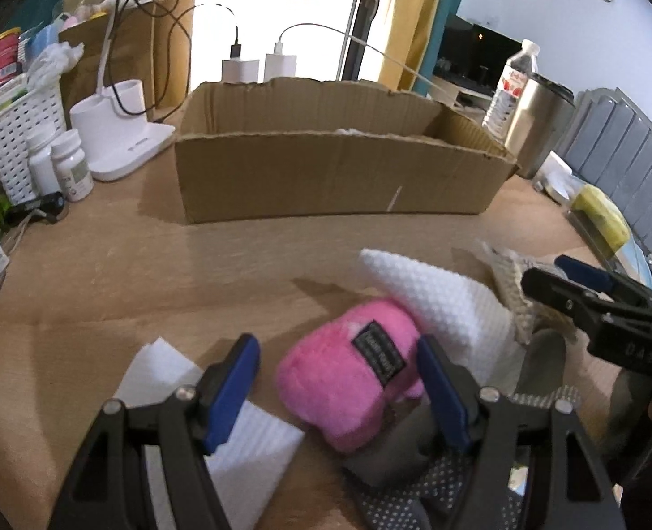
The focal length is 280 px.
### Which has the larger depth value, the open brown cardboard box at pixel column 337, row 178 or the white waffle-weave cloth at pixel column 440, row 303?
The open brown cardboard box

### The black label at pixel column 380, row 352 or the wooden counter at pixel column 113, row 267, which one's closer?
The black label

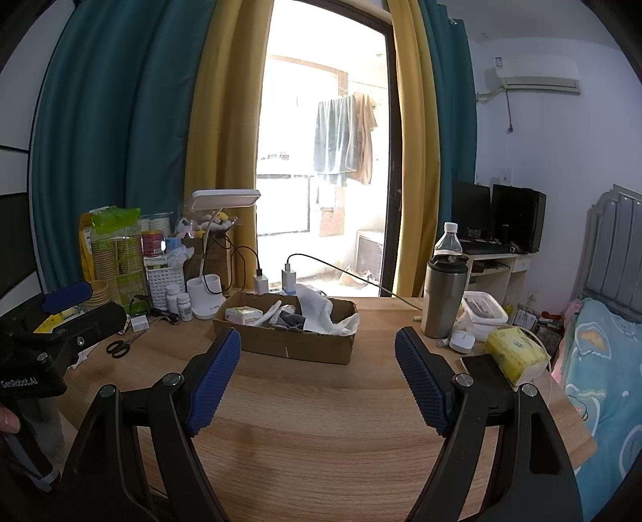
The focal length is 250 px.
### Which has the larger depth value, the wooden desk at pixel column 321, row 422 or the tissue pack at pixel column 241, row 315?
The tissue pack

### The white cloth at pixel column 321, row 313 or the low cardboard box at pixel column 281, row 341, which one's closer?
The low cardboard box

